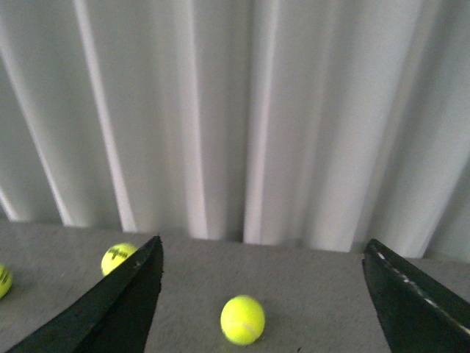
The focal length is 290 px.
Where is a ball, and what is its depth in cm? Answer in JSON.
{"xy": [242, 316], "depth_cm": 42.7}
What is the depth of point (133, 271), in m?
0.080
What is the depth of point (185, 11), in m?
0.415
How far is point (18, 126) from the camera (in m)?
0.570
